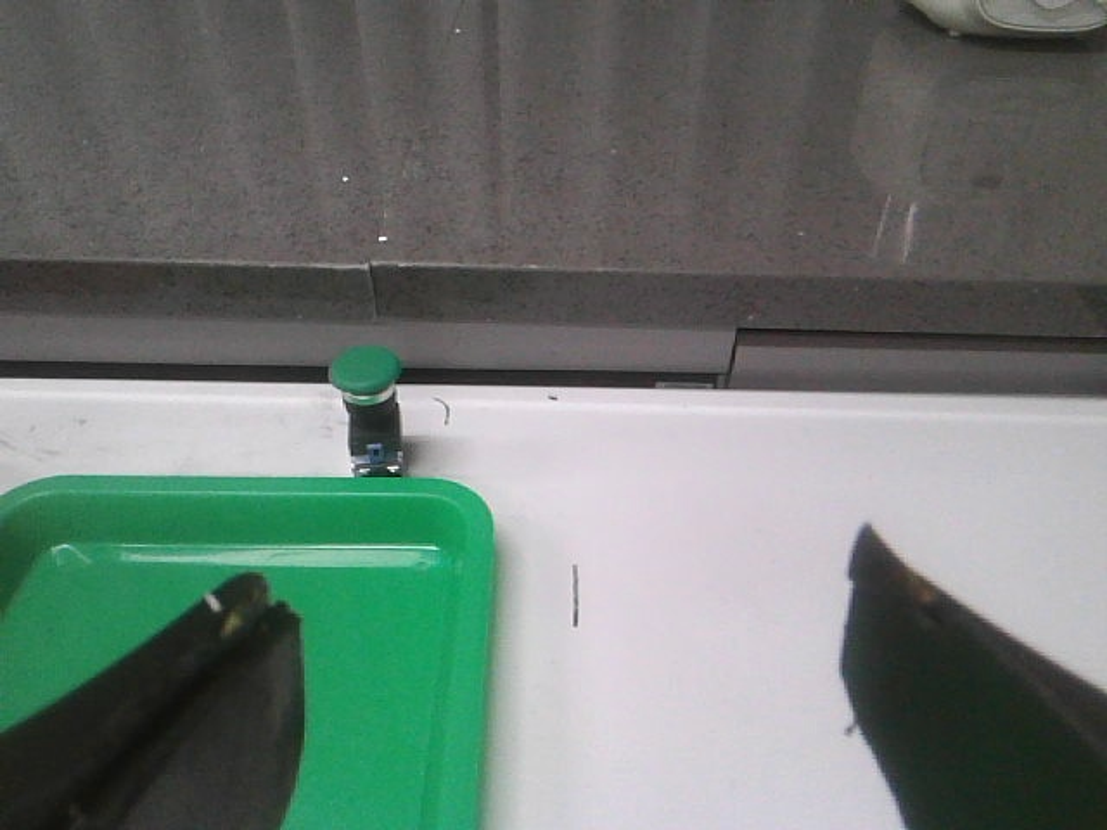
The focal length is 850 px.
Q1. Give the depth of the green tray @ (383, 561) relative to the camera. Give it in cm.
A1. Depth: 45.0cm.

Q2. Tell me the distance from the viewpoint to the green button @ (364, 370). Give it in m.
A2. Roughly 0.455m.

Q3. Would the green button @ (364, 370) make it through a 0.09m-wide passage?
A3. Yes.

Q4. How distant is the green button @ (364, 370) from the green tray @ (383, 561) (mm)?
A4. About 101mm.

